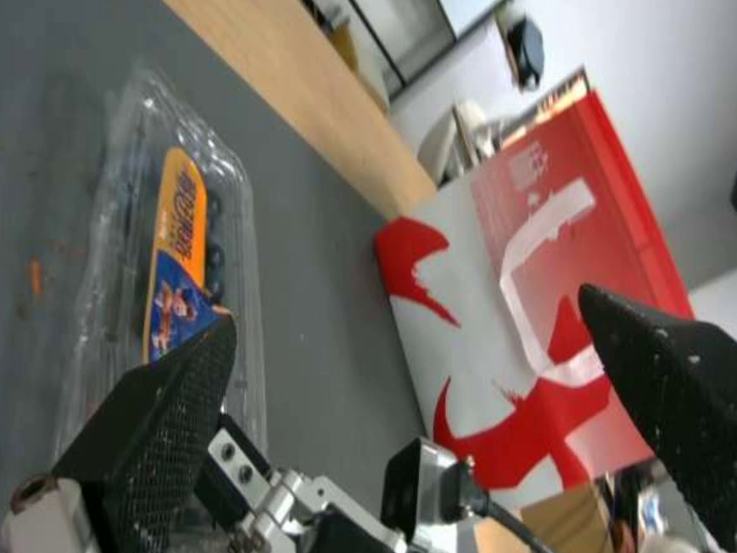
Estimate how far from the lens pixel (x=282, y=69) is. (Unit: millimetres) About 477 millimetres.
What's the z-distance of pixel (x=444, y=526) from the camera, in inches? About 7.5 inches.
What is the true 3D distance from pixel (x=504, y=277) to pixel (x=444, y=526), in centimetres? About 27.1 centimetres.
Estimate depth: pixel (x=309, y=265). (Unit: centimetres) About 39.1 centimetres.
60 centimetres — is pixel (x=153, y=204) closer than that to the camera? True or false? True.
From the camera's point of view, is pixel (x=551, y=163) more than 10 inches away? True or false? True.
